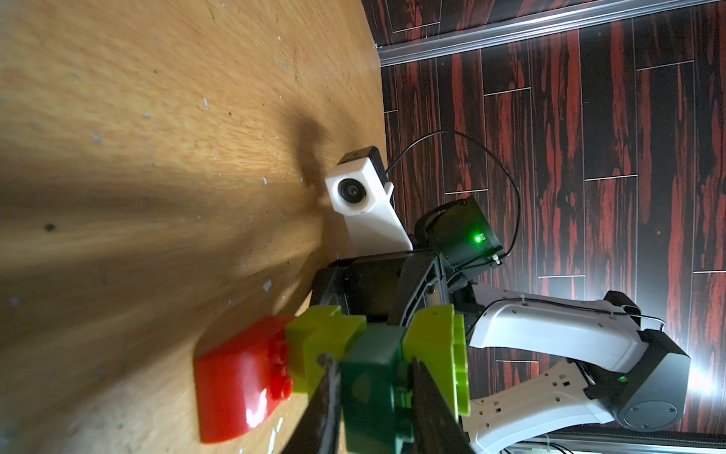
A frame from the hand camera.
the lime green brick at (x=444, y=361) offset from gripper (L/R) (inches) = right 1.1
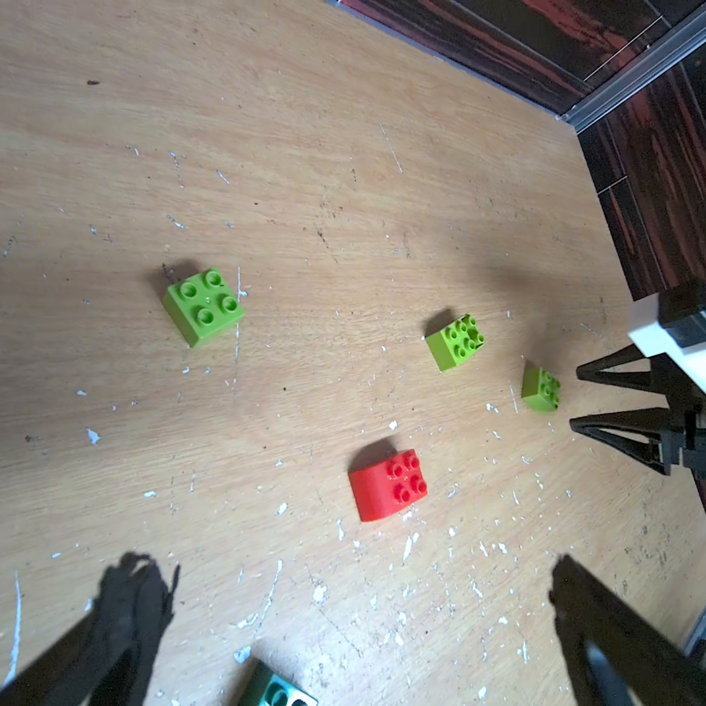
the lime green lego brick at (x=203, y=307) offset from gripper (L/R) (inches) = left 3.3
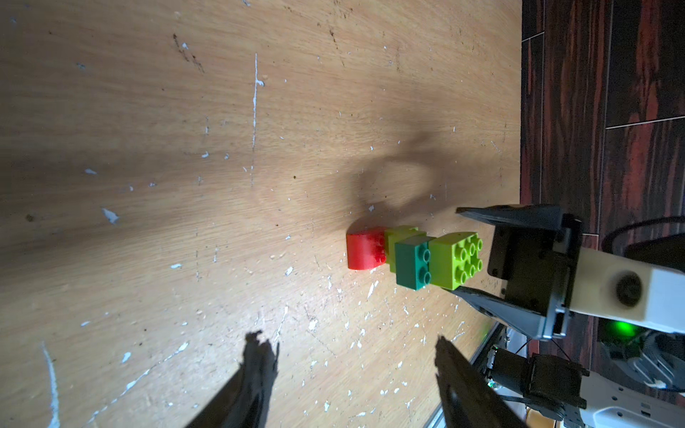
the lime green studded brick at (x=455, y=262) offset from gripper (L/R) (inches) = right 3.2
